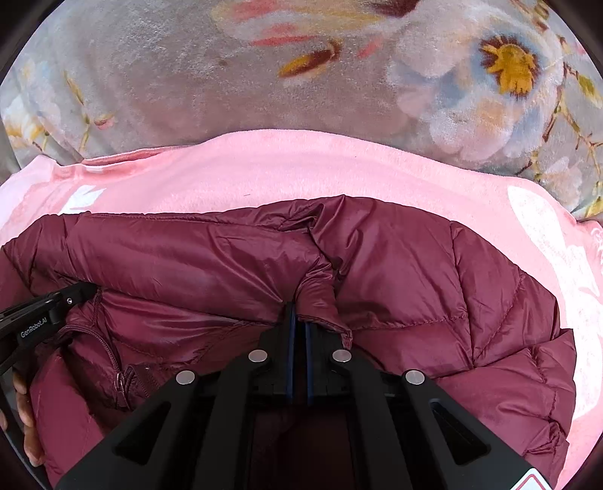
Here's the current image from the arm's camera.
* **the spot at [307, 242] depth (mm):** 121
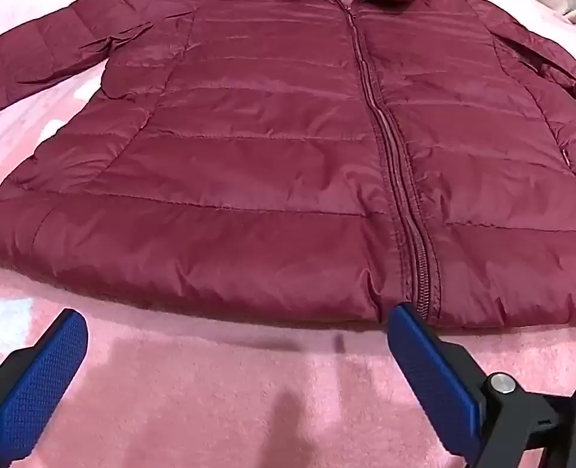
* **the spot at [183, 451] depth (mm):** 134
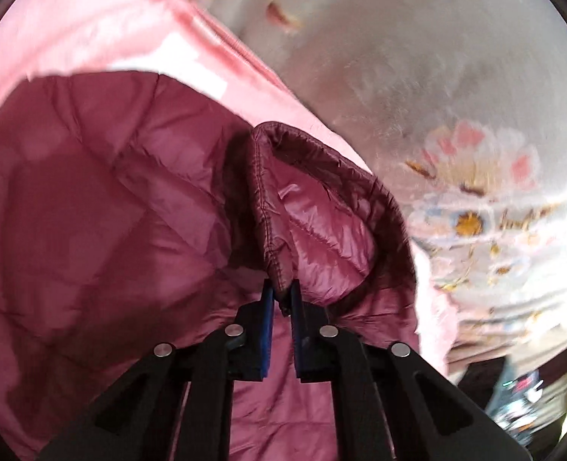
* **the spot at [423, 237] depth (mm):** 452
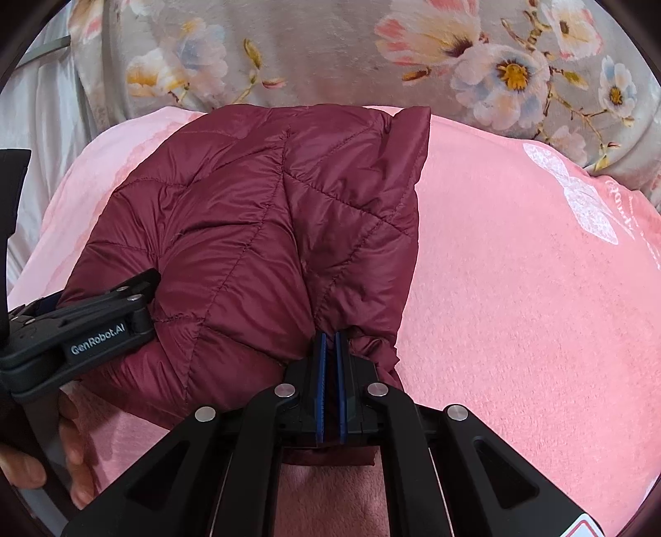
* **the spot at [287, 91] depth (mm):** 390
